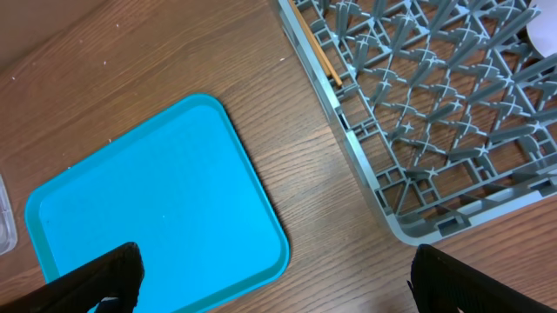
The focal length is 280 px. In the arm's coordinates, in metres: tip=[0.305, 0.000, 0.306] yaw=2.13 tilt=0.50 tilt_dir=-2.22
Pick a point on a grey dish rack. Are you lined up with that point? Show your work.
Grey dish rack: at (446, 139)
Where the gripper would land: (318, 188)
Gap right in the image ≈ 0.166 m
Gap up in the image ≈ 0.069 m
Image right, in the arm's axes = (cos(yaw), sin(yaw)) = (cos(2.13), sin(2.13)) = (-0.531, 0.848)
Image up, in the arm's axes = (-sin(yaw), cos(yaw)) = (-0.848, -0.531)
Move = gap right × image right + gap up × image up = 0.166 × (-0.531, 0.848) + 0.069 × (-0.848, -0.531) = (-0.147, 0.104) m
New position = tip + move = (0.305, 0.000) + (-0.147, 0.104) = (0.158, 0.104) m
Distance to move = √((-0.147)² + 0.104²) = 0.180 m
Lined up (within 0.02 m)? 0.180 ≥ 0.02, so no
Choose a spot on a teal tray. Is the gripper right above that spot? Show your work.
Teal tray: at (165, 192)
Where the gripper would land: (318, 188)
Gap right in the image ≈ -0.242 m
Gap up in the image ≈ -0.012 m
Image right, in the arm's axes = (cos(yaw), sin(yaw)) = (cos(2.13), sin(2.13)) = (-0.531, 0.848)
Image up, in the arm's axes = (-sin(yaw), cos(yaw)) = (-0.848, -0.531)
Move = gap right × image right + gap up × image up = -0.242 × (-0.531, 0.848) + (-0.012) × (-0.848, -0.531) = (0.139, -0.199) m
New position = tip + move = (0.305, 0.000) + (0.139, -0.199) = (0.444, -0.199) m
Distance to move = √(0.139² + (-0.199)²) = 0.243 m
Lined up (within 0.02 m)? 0.243 ≥ 0.02, so no
